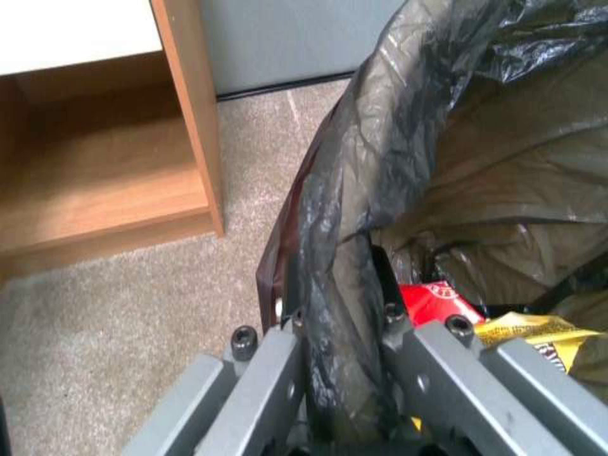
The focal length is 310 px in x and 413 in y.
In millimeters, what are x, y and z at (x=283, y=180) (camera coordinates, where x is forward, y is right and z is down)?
(645, -42, -79)

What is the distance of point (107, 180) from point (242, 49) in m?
0.353

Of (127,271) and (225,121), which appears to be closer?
(127,271)

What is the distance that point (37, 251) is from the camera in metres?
0.517

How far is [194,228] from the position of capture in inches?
22.38

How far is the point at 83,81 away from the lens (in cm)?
65.6

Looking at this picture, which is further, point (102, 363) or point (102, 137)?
point (102, 137)

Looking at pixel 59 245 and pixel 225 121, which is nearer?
pixel 59 245

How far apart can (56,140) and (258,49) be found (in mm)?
435

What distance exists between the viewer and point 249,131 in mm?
716

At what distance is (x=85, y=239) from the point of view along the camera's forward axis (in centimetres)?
50.8

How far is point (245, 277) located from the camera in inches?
21.23

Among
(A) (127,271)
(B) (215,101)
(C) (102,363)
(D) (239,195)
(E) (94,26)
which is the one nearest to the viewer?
(E) (94,26)

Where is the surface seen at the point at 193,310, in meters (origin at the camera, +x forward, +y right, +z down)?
(0.513, -0.182, 0.097)

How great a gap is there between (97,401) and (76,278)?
18.4 centimetres

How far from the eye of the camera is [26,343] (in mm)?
489

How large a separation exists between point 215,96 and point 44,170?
1.172 feet

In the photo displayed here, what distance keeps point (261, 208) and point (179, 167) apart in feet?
0.522

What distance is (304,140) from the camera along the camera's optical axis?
0.703m

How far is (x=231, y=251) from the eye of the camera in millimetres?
565

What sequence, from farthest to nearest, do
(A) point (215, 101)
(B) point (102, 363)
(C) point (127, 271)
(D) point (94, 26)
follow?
1. (A) point (215, 101)
2. (C) point (127, 271)
3. (B) point (102, 363)
4. (D) point (94, 26)

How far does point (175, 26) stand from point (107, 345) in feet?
1.233

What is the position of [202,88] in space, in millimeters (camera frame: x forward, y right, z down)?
(532, -173, -183)
